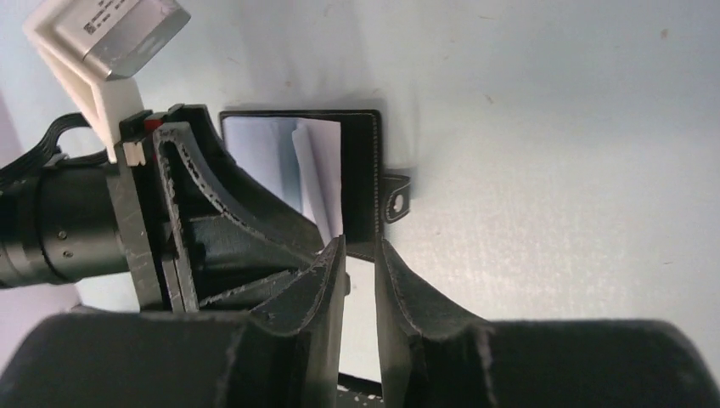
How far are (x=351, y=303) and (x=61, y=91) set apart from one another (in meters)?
0.464

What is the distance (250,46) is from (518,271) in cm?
24.6

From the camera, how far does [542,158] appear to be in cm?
19.3

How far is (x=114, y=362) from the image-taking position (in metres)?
0.030

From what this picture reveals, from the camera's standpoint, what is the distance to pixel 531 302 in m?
0.218

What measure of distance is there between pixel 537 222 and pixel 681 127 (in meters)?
0.075

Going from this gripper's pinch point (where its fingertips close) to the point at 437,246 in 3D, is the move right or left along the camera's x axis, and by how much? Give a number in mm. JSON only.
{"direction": "right", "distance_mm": 51}

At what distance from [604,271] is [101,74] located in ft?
0.824

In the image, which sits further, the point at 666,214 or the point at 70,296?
the point at 70,296

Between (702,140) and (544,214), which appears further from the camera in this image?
(544,214)

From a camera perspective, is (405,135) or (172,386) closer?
(172,386)

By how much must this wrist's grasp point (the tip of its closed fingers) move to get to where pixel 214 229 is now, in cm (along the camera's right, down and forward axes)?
(-6.5, -0.5, 1.5)

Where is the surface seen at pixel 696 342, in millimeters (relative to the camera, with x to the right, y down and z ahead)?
(165, 69, 180)

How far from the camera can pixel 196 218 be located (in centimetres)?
15.9

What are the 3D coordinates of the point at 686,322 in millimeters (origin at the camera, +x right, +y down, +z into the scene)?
(160, 59, 180)

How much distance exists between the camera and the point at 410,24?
210 millimetres

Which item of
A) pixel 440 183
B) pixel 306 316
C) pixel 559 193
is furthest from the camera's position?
pixel 440 183

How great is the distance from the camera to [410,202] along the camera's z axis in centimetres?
24.2

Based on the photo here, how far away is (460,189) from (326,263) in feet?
0.438

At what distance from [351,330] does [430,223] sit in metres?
0.125

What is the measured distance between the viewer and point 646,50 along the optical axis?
6.27 inches

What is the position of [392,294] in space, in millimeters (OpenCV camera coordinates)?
(7, 22, 89)

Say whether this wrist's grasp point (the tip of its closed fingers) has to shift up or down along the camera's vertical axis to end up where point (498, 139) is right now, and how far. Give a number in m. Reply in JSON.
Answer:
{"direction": "up", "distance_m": 0.052}

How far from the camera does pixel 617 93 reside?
6.64 inches

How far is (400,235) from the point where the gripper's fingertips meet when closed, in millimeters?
108

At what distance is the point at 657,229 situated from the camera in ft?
0.575

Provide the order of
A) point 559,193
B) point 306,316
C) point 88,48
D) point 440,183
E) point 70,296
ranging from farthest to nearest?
point 70,296 → point 440,183 → point 559,193 → point 88,48 → point 306,316
